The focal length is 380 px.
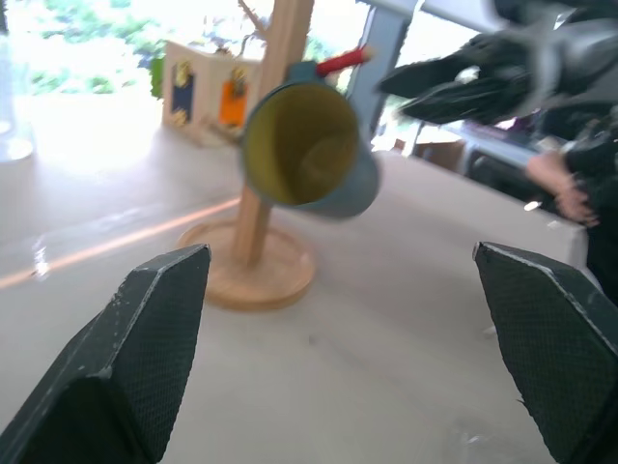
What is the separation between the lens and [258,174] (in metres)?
0.241

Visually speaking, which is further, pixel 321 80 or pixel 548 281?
pixel 321 80

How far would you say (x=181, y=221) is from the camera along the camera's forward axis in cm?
34.5

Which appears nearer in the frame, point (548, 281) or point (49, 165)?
point (548, 281)

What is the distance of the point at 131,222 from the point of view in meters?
0.326

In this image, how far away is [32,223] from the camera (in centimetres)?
29.2

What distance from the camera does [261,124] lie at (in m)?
0.237

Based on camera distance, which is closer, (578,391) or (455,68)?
(578,391)

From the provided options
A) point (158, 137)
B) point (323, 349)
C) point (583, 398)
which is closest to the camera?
point (583, 398)

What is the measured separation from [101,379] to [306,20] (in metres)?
0.229

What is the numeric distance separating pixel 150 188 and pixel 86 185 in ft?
0.189

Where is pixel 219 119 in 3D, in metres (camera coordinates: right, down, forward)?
(-0.120, -0.153, 0.510)

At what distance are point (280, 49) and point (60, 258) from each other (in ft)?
0.683

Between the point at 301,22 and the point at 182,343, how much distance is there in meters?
0.209

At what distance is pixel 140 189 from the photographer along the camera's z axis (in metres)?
0.380

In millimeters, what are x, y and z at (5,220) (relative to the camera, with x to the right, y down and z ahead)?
(-231, -10, 286)

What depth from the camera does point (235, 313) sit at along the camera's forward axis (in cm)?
26.9

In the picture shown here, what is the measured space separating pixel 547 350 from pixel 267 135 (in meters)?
0.207

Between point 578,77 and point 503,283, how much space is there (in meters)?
0.275

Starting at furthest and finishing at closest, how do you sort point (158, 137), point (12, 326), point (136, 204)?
point (158, 137) > point (136, 204) > point (12, 326)

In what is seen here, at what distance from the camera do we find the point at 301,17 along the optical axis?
0.732ft

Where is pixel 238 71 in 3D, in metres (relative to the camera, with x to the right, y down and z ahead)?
(-0.090, -0.210, 0.490)

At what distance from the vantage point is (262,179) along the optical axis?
0.244 meters
